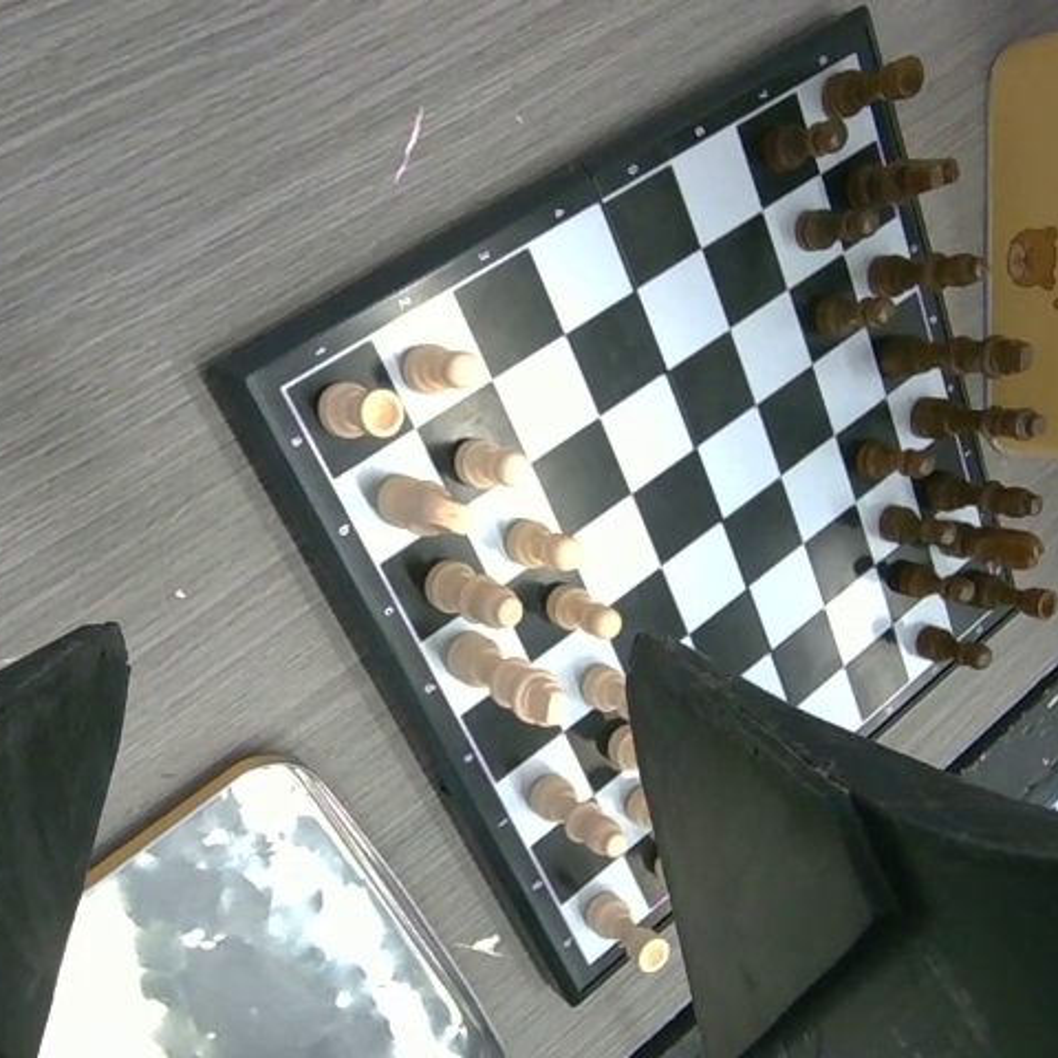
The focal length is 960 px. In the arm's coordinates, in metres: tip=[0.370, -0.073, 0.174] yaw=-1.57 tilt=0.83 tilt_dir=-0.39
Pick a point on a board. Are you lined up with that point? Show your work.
Board: pixel (627, 287)
Going straight down, the gripper lands at: (178, 531)
Gap right in the picture: about 0.152 m
Gap up in the picture: about 0.080 m
Picture right, in the arm's axes = (cos(yaw), sin(yaw)) = (cos(-1.57), sin(-1.57)) = (0.001, -1.000)
Picture up, in the arm's axes = (-sin(yaw), cos(yaw)) = (1.000, 0.001)
Move = gap right * picture right + gap up * picture up = 0.152 * (0.001, -1.000) + 0.080 * (1.000, 0.001) = (0.080, -0.152) m
New position = tip + move = (0.370, -0.073) + (0.080, -0.152) = (0.450, -0.225) m
Length of the move = sqrt(0.080^2 + (-0.152)^2) = 0.172 m
Lined up (within 0.02 m)? 0.172 >= 0.02, so no
